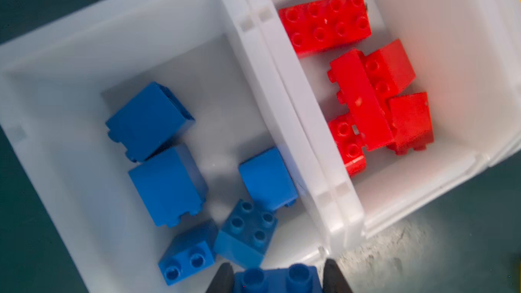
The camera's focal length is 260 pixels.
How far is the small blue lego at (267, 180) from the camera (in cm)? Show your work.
Real span ~ 3.9 cm
Endpoints: (256, 155), (279, 207)
Span in the image = sqrt((279 - 256)**2 + (207 - 155)**2) = 57 px
Depth = focal length * real span / span in the image = 260 * 3.9 / 57 = 17.8 cm
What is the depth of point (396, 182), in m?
0.192
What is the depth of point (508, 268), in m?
0.229
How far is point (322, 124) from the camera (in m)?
0.127
